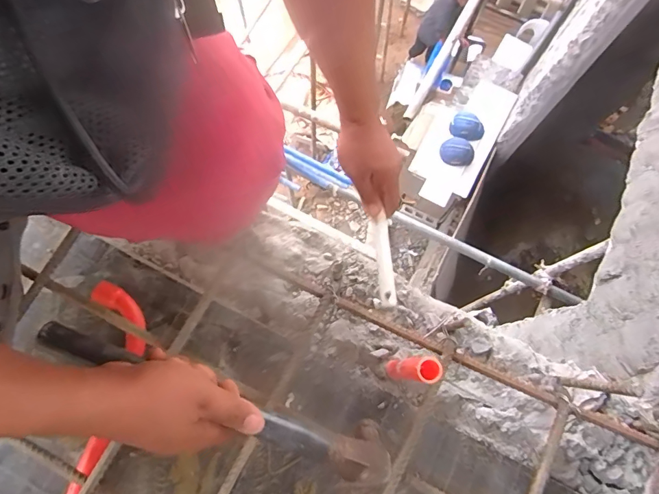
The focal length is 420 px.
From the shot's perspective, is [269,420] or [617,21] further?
[617,21]

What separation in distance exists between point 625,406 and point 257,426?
569 mm

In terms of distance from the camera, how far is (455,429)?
1.884 feet

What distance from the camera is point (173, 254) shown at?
63.4 cm

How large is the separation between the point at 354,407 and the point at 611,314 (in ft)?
1.883

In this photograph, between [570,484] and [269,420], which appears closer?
[269,420]

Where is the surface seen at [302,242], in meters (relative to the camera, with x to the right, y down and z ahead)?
(-0.043, -0.007, 0.653)

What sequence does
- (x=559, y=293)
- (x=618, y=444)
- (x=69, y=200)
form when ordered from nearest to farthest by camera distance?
(x=69, y=200)
(x=618, y=444)
(x=559, y=293)

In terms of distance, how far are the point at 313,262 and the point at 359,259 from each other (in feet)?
0.232

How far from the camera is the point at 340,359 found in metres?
0.610

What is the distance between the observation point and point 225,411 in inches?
13.58

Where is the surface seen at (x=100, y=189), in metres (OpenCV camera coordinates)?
(-0.100, -0.025, 0.186)

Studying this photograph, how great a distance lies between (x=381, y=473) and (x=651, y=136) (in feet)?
3.597

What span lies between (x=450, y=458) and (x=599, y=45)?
8.561 feet

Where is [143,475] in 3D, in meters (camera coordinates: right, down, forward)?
(-0.229, 0.281, 0.520)

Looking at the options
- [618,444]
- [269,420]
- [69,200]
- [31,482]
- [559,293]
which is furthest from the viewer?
[559,293]

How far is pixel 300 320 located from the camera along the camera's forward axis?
612mm

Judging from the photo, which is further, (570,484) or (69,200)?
(570,484)

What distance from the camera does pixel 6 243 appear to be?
1.621ft

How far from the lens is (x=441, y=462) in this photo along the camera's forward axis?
0.557 metres

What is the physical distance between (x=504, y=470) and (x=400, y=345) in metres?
0.208

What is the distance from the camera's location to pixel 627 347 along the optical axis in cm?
71.0

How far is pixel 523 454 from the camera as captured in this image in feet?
1.878
